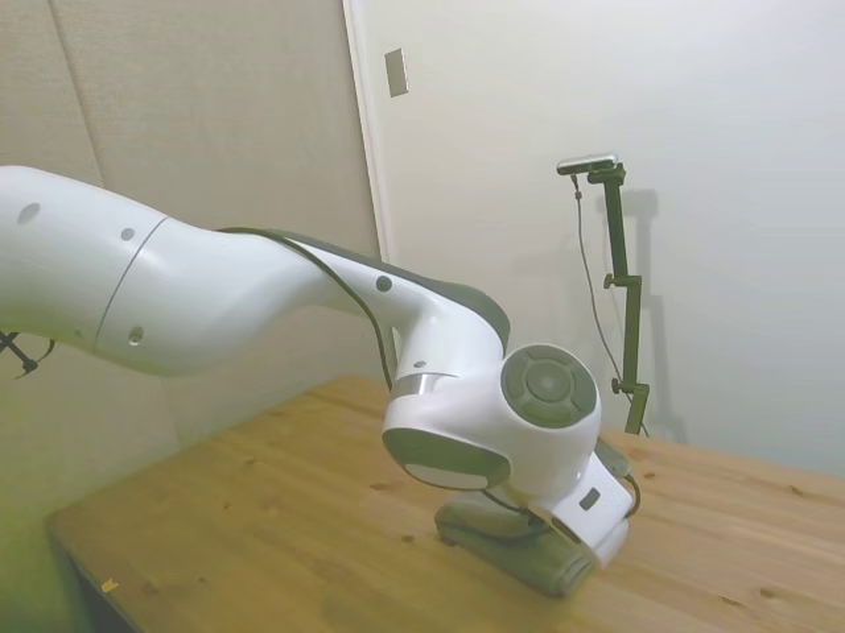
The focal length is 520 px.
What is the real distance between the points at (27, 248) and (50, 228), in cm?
1.7
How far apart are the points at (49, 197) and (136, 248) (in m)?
0.06
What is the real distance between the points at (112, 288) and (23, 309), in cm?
5.5
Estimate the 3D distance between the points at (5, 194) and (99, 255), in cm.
6.3
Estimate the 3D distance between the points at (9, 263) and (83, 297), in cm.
4.4
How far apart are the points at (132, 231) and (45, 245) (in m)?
0.05
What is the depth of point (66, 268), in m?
0.32
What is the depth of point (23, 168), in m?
0.33
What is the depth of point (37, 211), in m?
0.32
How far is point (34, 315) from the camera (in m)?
0.33
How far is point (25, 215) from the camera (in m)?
0.31
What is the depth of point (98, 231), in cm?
32.6
